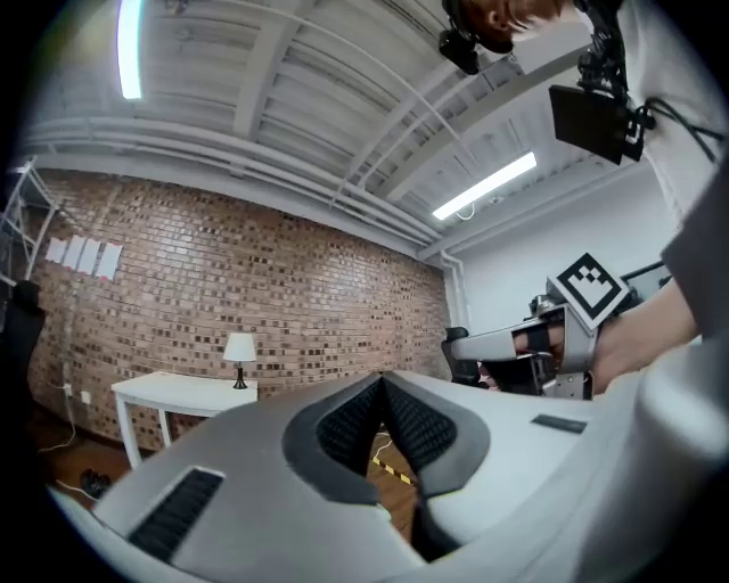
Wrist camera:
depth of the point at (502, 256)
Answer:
I'd estimate 7.4 ft.
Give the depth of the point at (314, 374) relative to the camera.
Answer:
The depth is 4.5 ft.
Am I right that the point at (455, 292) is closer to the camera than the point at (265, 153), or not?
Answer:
No.
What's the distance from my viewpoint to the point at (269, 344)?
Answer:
That's 4.0 ft.
